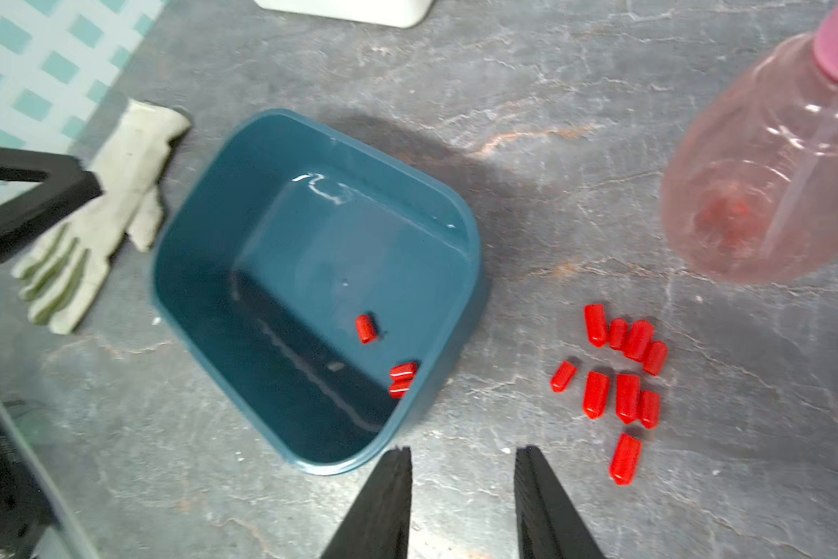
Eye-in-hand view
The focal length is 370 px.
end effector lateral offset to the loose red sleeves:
Right 90 mm
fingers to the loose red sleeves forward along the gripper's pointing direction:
90 mm
